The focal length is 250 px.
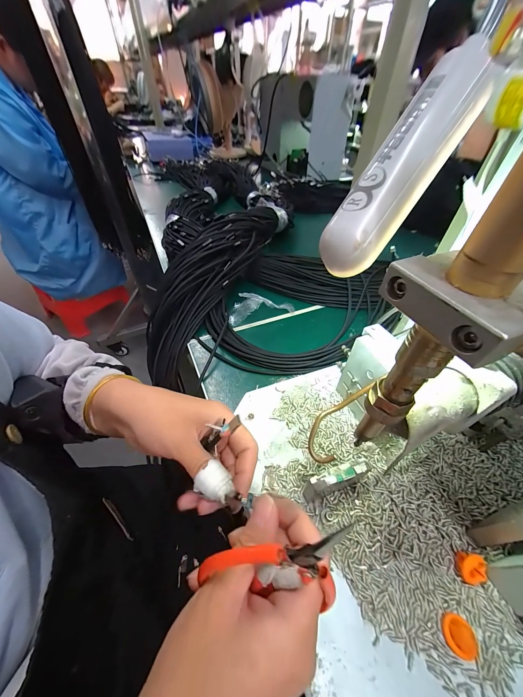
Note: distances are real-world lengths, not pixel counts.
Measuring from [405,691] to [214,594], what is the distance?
0.14 metres

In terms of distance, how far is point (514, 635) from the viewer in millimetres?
163

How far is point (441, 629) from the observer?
16.4 centimetres

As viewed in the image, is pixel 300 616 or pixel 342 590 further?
pixel 342 590

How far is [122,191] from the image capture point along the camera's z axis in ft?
3.21

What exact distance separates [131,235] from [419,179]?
1218 millimetres

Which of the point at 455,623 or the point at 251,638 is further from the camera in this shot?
the point at 455,623

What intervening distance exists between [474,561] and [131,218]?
128.0 cm

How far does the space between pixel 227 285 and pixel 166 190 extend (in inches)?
33.19

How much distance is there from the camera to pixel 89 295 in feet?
4.75

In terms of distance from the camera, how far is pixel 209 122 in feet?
3.73

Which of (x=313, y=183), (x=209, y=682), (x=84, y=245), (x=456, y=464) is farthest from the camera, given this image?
(x=84, y=245)

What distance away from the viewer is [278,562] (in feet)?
0.37

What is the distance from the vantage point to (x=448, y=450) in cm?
24.5

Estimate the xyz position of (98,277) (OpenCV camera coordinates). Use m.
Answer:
(-0.909, -0.395, 1.430)

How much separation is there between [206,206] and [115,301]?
45.71 inches

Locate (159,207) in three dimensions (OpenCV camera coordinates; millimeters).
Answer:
(-417, -575, 1047)

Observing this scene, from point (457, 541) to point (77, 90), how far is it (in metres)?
1.24

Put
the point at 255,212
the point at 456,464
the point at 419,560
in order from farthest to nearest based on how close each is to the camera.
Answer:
the point at 255,212 > the point at 456,464 > the point at 419,560

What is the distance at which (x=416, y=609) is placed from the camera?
0.17 m

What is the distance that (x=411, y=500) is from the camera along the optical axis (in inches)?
8.31

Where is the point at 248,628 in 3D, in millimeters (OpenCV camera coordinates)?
(-6, 126, 113)

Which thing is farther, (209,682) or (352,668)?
(352,668)
